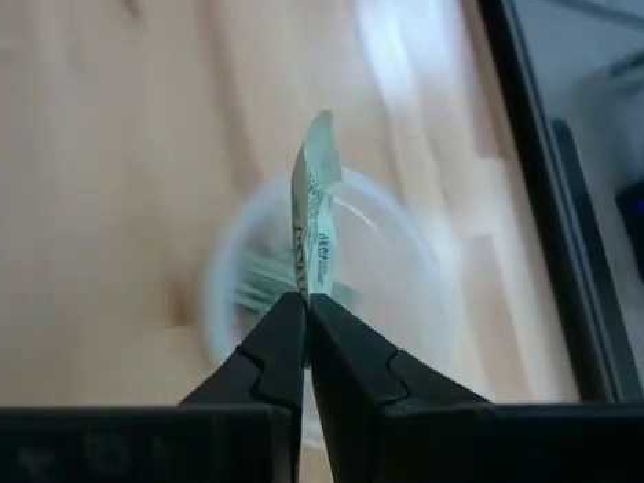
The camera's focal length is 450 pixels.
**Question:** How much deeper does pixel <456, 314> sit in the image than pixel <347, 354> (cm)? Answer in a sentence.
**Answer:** The extra depth of pixel <456, 314> over pixel <347, 354> is 20.8 cm.

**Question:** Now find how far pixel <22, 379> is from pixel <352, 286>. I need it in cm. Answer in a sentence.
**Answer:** As the crow flies, pixel <352, 286> to pixel <22, 379> is 15.5 cm.

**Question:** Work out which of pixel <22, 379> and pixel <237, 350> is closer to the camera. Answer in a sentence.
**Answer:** Between pixel <22, 379> and pixel <237, 350>, the lens is nearest to pixel <237, 350>.

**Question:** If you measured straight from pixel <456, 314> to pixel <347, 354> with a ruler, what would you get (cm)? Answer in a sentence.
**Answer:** The segment joining pixel <456, 314> and pixel <347, 354> has a length of 22.3 cm.

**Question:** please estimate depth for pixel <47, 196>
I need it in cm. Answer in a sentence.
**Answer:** Relative to the camera, pixel <47, 196> sits at a depth of 16.5 cm.

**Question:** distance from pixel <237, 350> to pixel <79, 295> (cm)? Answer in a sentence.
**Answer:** The vector from pixel <237, 350> to pixel <79, 295> has a length of 12.1 cm.

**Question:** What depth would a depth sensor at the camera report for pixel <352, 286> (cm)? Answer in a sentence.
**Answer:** The scene depth at pixel <352, 286> is 24.0 cm.

